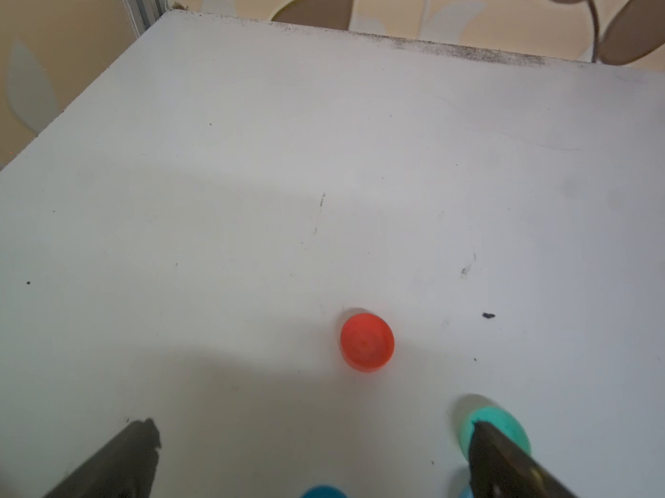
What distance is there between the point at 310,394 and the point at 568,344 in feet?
0.443

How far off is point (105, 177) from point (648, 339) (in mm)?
343

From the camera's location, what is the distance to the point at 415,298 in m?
0.181

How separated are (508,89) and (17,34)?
17.56 inches

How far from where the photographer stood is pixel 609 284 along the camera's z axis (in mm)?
197

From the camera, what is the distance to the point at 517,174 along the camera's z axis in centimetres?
24.9

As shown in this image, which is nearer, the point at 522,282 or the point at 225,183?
the point at 522,282

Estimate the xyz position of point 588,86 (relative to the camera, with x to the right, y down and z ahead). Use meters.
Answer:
(0.248, -0.148, 0.333)

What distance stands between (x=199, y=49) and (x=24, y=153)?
0.190m

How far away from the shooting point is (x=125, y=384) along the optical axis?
14.2 centimetres

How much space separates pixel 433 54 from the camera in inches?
13.98

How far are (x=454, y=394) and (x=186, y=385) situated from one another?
125 mm

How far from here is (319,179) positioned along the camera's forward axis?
0.760 ft

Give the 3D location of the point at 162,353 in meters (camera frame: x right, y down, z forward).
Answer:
(-0.084, 0.049, 0.152)

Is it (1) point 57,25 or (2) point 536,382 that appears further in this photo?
(1) point 57,25

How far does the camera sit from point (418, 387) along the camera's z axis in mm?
153

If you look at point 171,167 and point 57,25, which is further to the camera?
point 57,25

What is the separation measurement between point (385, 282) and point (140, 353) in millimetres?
133

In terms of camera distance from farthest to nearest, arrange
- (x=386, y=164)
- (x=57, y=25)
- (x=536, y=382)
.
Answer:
1. (x=57, y=25)
2. (x=386, y=164)
3. (x=536, y=382)

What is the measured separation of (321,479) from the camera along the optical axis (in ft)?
0.424

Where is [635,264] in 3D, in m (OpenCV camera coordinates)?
(0.183, 0.009, 0.208)

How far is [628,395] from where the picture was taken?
16.1cm

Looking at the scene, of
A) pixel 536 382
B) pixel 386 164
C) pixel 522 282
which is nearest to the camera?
pixel 536 382
